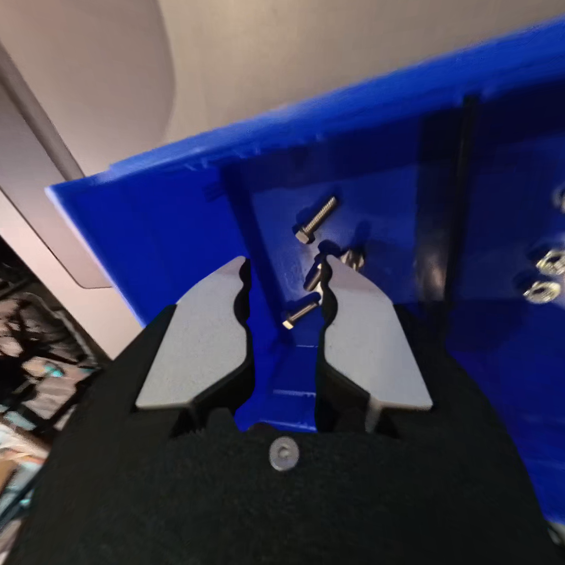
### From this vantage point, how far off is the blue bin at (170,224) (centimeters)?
Looks like 14.4 cm.

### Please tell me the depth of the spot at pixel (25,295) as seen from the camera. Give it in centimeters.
Estimated at 187.6 cm.

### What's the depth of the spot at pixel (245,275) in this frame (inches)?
Close to 4.8 in.

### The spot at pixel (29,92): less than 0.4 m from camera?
Yes

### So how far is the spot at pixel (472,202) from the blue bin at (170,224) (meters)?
About 0.176 m.

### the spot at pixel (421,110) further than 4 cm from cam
Yes

